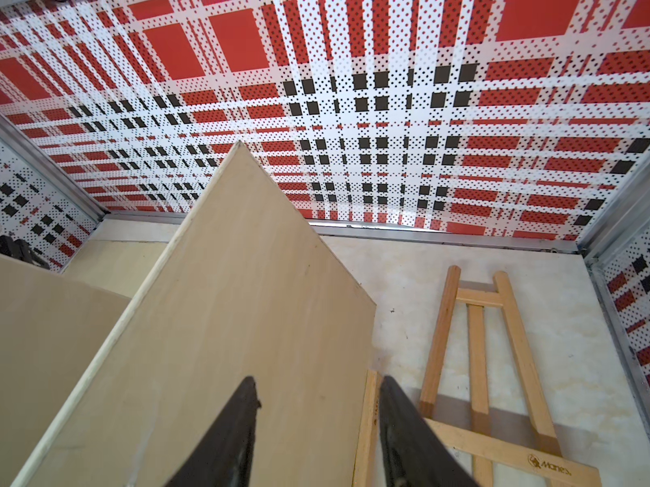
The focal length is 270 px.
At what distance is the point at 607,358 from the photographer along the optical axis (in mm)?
387

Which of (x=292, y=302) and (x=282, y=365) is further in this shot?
(x=292, y=302)

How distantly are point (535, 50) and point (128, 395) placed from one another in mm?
492

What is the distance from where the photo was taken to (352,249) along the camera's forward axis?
1.841ft

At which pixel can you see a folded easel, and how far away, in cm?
(482,337), 41.3 cm

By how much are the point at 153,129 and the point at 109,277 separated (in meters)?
0.345

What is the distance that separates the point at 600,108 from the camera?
0.357m

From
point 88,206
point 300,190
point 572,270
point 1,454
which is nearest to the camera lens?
point 1,454

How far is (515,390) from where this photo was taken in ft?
1.254

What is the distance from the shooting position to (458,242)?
54.8 cm

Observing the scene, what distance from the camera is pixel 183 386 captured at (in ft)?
0.567

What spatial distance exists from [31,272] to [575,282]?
28.36 inches

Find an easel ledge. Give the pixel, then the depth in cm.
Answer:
[367, 421], 34.4 cm

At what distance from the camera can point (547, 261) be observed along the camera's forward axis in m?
0.479

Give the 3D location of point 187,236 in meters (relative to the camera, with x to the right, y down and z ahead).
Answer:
(-0.097, -0.005, 0.188)

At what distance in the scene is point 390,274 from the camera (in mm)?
514

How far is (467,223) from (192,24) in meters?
0.560

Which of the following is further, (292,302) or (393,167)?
(393,167)

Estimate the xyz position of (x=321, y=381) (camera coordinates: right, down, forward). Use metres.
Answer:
(-0.005, 0.136, 0.292)
